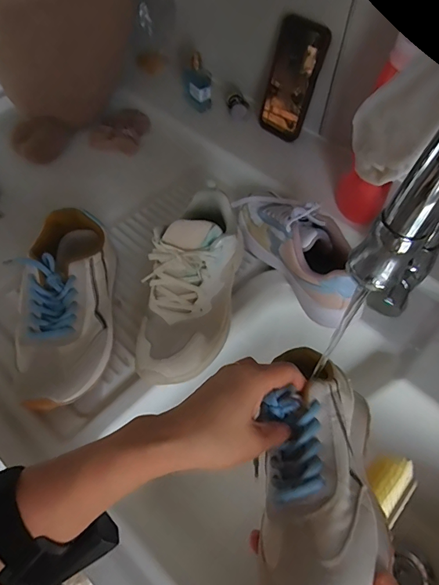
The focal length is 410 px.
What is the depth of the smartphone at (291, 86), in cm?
63.2
